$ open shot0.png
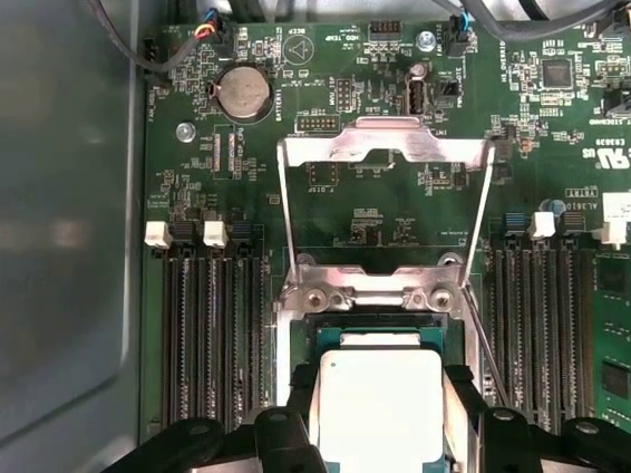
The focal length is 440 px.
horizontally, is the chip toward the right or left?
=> right
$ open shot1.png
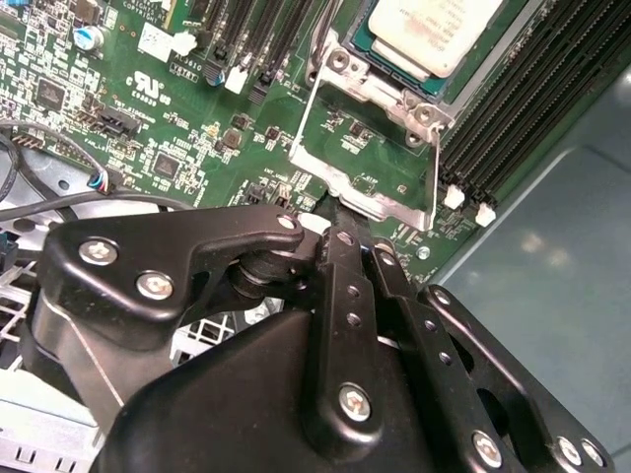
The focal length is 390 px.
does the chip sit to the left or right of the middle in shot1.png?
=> left
